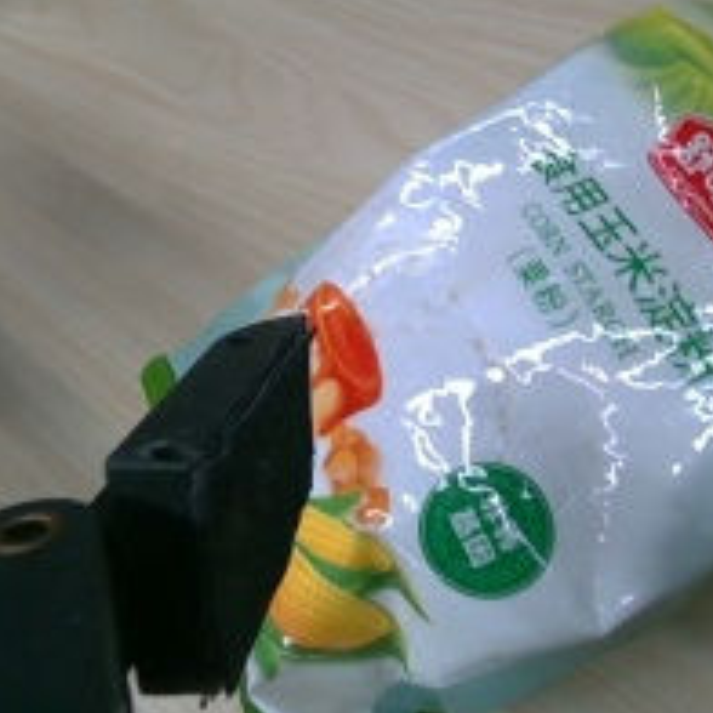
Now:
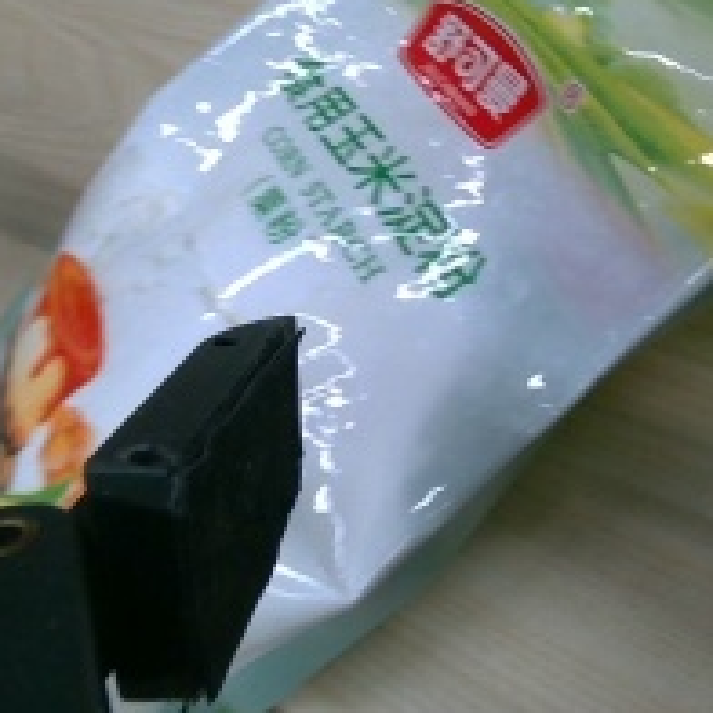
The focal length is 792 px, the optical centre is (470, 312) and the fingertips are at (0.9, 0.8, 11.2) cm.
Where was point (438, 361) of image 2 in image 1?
[688, 441]
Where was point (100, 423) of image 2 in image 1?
[382, 446]
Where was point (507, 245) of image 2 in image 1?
out of view
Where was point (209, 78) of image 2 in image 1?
[466, 147]
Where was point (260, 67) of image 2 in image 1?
[515, 146]
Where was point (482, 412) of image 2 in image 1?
out of view
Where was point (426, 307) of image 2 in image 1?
[677, 391]
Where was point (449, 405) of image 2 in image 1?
[703, 481]
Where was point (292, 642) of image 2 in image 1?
[534, 662]
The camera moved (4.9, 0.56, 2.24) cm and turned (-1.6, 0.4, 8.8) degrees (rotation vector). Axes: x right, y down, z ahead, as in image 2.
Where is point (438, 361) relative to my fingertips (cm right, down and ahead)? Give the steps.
Match in image 1: (688, 441)
Lens distortion: small
With the camera's turn undone = (688, 441) rotated by (1.6, -0.4, -8.8) degrees = (697, 384)
Disparity in x = 697 - 438 = 259 px
Pixels from centre = 697 - 470 = 227 px
Depth = (focal length * move right - pixels from centre * move ahead) / disparity = (792 * 4.9 - 227 * 2.24) / 259 = (3880.8 - 508.48) / 259 = 3372.32 / 259 = 13.0 cm
Right of the camera = (x - centre x) * depth / focal length = (438 - 470) * 13.0 / 792 = -0.5 cm
Down from the camera = (y - centre y) * depth / focal length = (361 - 312) * 13.0 / 792 = 0.8 cm
From the fingertips = (right, down, depth) - fingertips = (-0.5, 0.8, 13.0) - (0.9, 0.8, 11.2) = (-1.4, 0.0, 1.8) cm
Would the fingertips close on that exact spot? no
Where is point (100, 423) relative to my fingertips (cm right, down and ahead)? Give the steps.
Match in image 1: (382, 446)
Lens distortion: small
With the camera's turn undone = (382, 446) rotated by (1.6, -0.4, -8.8) degrees = (397, 436)
Disparity in x = 397 - 100 = 297 px
Pixels from centre = 397 - 470 = -73 px
Depth = (focal length * move right - pixels from centre * move ahead) / disparity = (792 * 4.9 - (-73) * 2.24) / 297 = (3880.8 - (-163.52)) / 297 = 4044.32 / 297 = 13.6 cm
Right of the camera = (x - centre x) * depth / focal length = (100 - 470) * 13.6 / 792 = -6.4 cm
Down from the camera = (y - centre y) * depth / focal length = (423 - 312) * 13.6 / 792 = 1.9 cm
From the fingertips = (right, down, depth) - fingertips = (-6.4, 1.9, 13.6) - (0.9, 0.8, 11.2) = (-7.3, 1.1, 2.4) cm
Would the fingertips close on that exact spot? no
